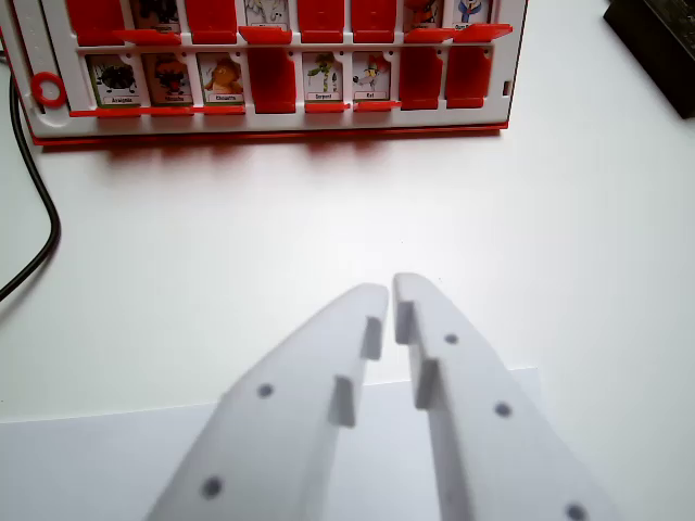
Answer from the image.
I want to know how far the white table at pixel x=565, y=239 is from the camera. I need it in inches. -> 10 in.
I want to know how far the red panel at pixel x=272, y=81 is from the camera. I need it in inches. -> 9 in.
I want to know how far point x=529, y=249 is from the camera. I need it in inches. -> 9 in.
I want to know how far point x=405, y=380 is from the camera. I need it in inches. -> 8 in.
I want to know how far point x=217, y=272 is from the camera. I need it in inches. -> 9 in.
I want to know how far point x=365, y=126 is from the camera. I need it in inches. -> 10 in.
